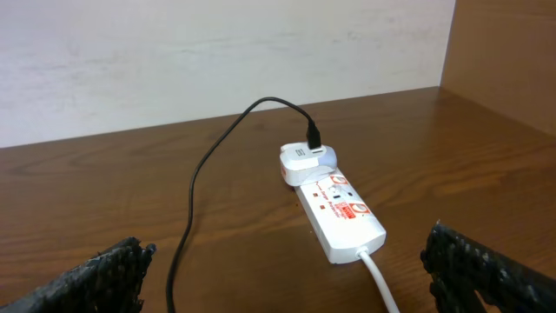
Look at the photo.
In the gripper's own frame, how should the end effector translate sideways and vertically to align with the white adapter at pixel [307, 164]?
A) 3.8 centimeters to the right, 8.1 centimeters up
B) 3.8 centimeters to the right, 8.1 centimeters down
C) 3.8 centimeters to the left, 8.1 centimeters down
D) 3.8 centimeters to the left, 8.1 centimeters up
B)

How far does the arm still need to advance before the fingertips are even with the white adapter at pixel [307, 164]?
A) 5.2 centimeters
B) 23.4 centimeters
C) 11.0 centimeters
B)

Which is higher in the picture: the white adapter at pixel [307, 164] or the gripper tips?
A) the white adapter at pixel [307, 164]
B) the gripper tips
A)

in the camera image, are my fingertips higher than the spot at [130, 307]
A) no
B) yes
B)

